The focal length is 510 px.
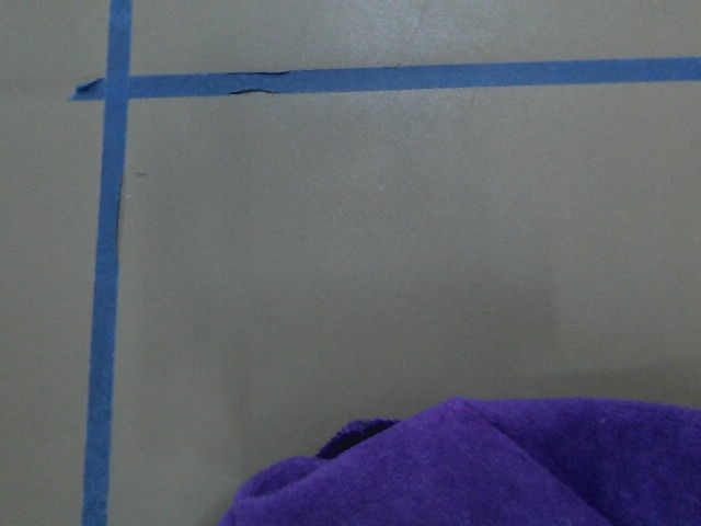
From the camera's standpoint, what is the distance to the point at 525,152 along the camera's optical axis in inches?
7.96

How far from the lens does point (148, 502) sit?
0.625 feet

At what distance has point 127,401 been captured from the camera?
0.196 meters

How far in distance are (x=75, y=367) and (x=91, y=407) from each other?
1.7cm

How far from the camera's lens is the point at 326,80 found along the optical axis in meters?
0.209

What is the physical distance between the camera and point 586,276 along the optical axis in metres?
0.195

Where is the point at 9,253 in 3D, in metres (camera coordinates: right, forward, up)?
(-0.139, 0.205, 0.003)

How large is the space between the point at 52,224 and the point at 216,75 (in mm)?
91

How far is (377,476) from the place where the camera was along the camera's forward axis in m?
0.162

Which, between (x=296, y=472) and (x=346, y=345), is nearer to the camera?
(x=296, y=472)

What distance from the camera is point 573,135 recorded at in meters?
0.202

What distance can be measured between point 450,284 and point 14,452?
18.0 centimetres

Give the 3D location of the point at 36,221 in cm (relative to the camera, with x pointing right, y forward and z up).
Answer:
(-12.8, 20.6, 1.6)

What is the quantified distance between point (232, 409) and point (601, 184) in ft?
0.552

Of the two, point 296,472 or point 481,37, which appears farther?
point 481,37

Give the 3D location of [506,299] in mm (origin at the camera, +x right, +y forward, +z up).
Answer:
(60, 195, -15)

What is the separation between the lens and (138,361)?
0.197 m

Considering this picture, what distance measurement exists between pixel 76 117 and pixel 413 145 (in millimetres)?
140

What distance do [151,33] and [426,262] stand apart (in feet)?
0.494

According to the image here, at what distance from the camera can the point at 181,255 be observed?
20.2 centimetres

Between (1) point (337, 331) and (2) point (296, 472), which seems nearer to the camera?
(2) point (296, 472)
